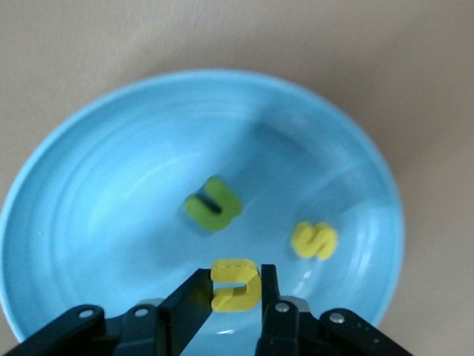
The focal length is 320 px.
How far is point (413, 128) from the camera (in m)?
0.18
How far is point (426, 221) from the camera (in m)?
0.20
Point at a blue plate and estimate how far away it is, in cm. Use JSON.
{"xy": [94, 207], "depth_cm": 16.1}
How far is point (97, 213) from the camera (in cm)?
16.2
